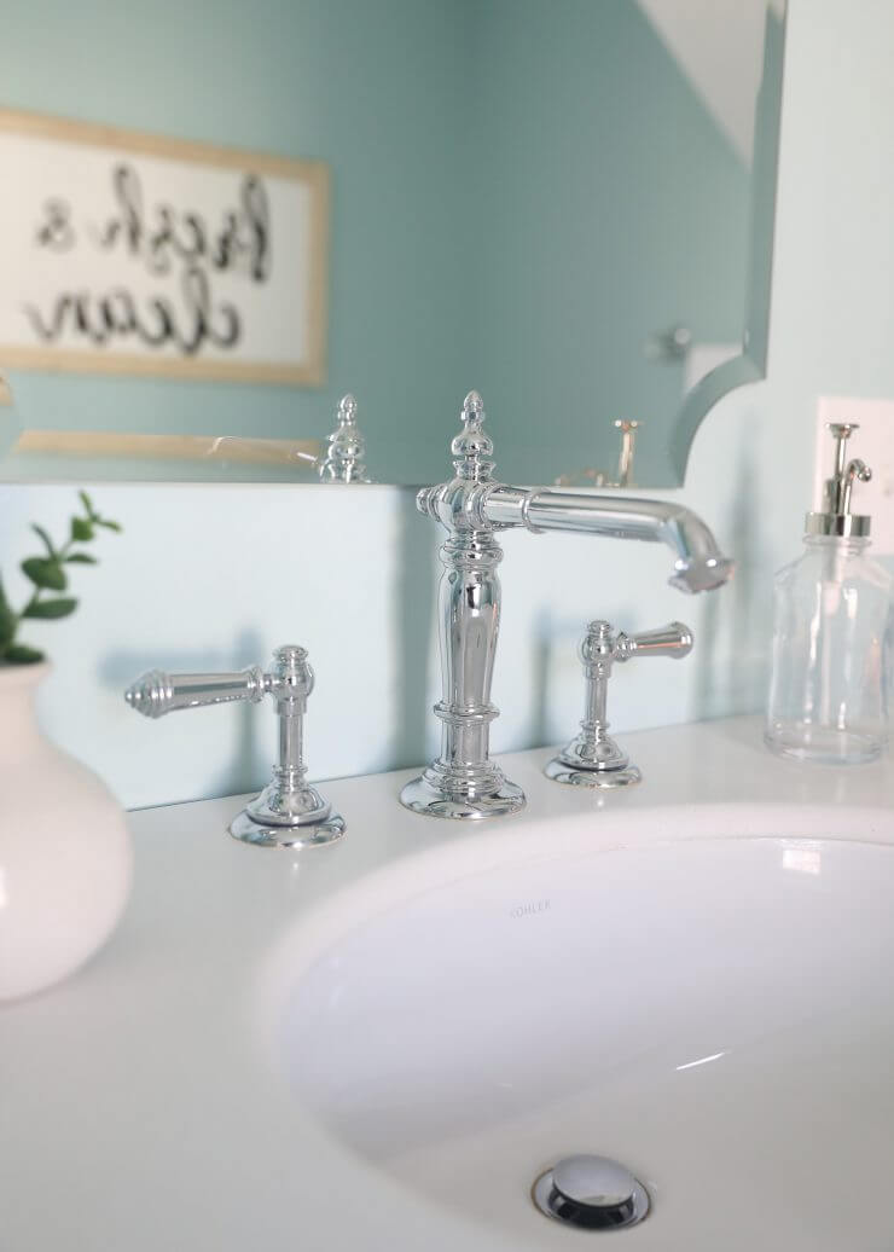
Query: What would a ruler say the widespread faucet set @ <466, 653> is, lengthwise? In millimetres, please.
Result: 297 millimetres.
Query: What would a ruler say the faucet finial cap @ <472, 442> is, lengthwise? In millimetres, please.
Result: 48 millimetres.
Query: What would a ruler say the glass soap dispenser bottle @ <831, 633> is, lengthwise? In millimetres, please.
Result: 214 millimetres.
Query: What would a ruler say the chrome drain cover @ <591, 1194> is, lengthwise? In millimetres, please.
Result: 55 millimetres.
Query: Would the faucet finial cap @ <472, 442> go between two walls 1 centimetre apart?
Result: No.
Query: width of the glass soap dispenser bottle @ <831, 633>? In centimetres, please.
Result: 7.3 centimetres.
